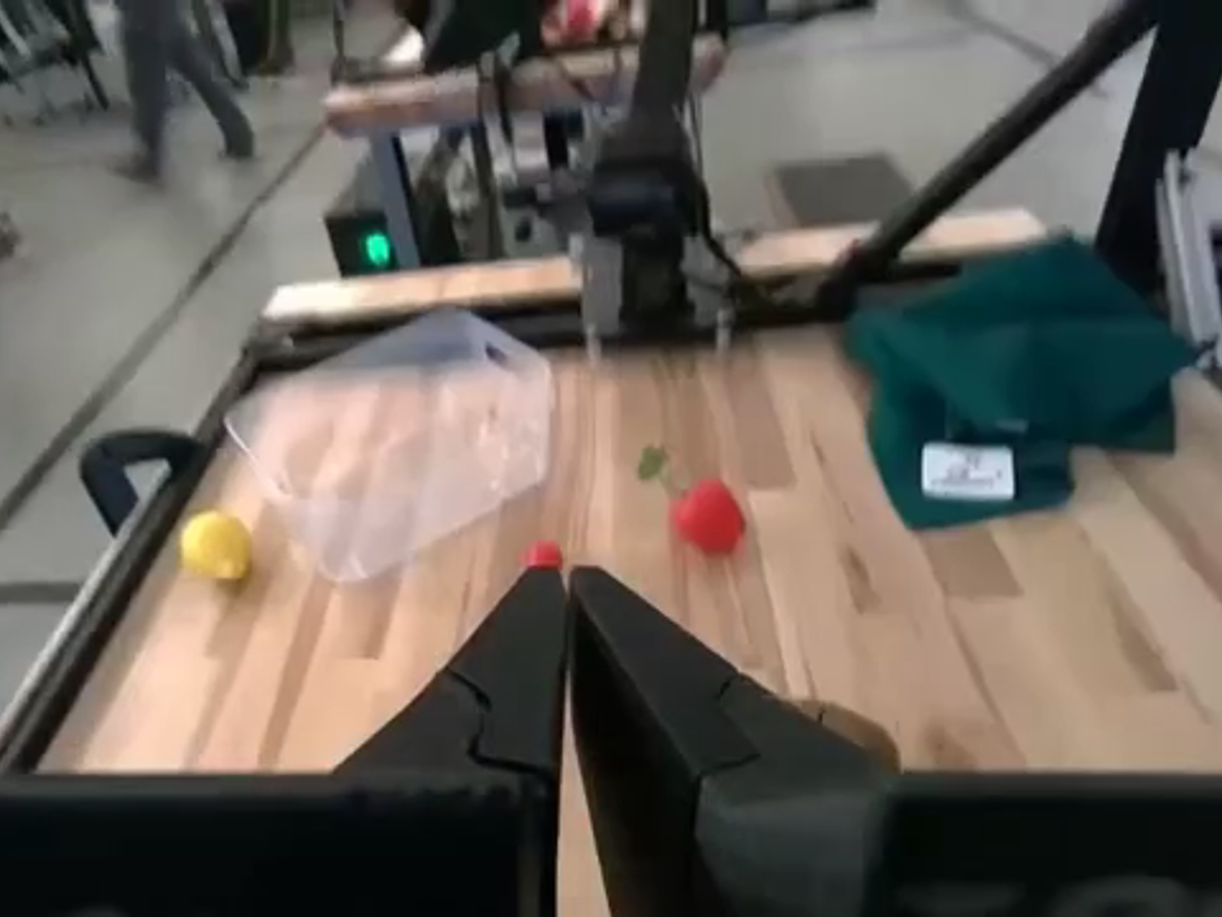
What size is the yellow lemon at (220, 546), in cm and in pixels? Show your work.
True size ≈ 4.4 cm
Opposite edges: (182, 546), (250, 546)
Size in the image = 250 - 182 = 68 px
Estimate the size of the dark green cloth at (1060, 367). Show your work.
True size ≈ 19.8 cm
Opposite edges: (870, 441), (1167, 326)
Size in the image = √((1167 - 870)² + (441 - 326)²) = 318 px
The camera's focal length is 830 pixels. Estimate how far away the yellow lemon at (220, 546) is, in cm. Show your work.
Depth = focal length · true size / size in the image = 830 · 4.4 / 68 = 53.7 cm
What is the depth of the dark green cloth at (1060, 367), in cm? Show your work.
Depth = focal length · true size / size in the image = 830 · 19.8 / 318 = 51.7 cm
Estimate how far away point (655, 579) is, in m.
0.502
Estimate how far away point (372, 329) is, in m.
0.803
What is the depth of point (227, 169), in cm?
439.5
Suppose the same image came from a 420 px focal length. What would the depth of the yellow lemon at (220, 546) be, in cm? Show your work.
Depth = focal length · true size / size in the image = 420 · 4.4 / 68 = 27.2 cm
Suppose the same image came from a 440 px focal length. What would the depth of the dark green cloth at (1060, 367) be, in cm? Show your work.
Depth = focal length · true size / size in the image = 440 · 19.8 / 318 = 27.4 cm
